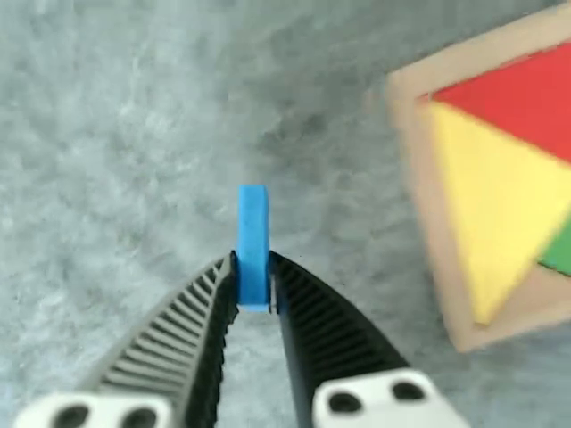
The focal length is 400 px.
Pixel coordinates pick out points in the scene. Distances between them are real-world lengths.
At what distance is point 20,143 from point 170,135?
0.170 feet

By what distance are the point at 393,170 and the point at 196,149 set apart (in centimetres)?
7.2

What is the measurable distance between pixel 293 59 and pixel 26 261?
0.13 m

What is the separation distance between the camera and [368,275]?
16.6cm

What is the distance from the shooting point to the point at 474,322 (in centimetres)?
16.9

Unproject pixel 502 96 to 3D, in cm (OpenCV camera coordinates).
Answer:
(7.0, -3.8, 13.0)

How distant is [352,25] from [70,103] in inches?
3.77

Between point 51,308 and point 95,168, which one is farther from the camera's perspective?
point 51,308

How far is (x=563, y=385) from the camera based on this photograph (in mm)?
196

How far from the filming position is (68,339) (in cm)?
17.3

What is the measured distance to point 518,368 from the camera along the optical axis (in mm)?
191

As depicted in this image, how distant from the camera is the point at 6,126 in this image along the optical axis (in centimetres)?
13.7

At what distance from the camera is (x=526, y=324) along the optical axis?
0.17 metres

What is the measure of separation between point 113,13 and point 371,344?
0.396 ft

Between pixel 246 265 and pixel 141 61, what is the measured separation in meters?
0.07

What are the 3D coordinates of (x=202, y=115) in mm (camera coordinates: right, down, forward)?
(-28, -34, 138)

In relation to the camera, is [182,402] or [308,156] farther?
[308,156]

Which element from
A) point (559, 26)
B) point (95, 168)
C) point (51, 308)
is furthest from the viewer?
point (51, 308)

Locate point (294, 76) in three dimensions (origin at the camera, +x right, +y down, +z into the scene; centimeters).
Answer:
(0.3, -4.6, 13.3)

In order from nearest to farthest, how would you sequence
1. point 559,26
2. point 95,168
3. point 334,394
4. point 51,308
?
point 334,394 < point 559,26 < point 95,168 < point 51,308

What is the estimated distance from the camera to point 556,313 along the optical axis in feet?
0.55

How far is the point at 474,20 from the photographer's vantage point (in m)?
0.13

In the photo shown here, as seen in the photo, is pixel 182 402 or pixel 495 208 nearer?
pixel 182 402
